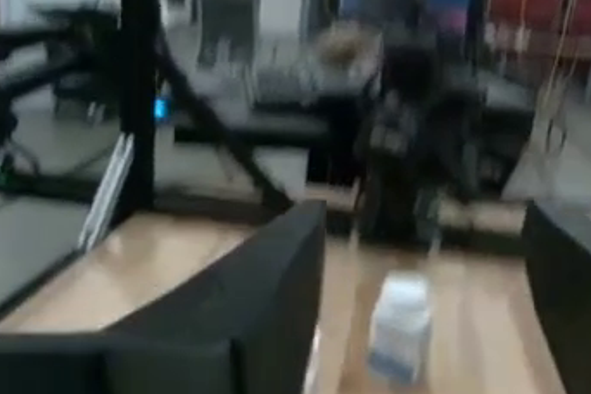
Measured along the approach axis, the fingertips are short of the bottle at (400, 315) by 29.3 cm.
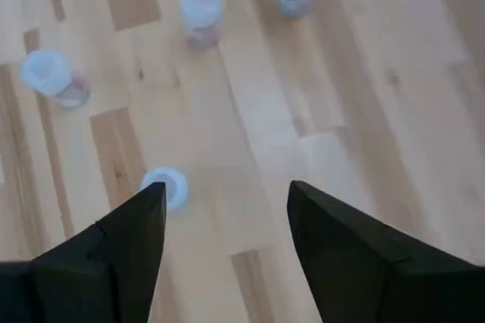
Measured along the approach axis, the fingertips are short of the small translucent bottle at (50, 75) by 16.1 cm.
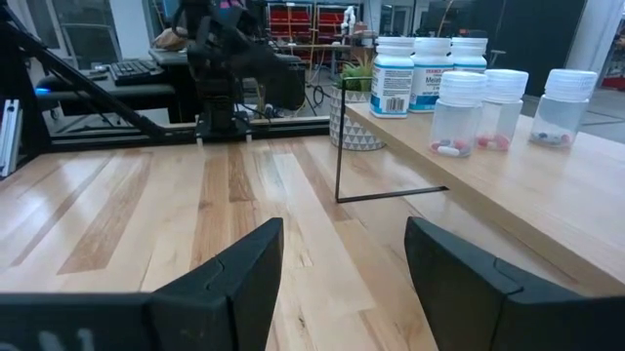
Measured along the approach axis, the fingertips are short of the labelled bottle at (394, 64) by 26.1 cm.
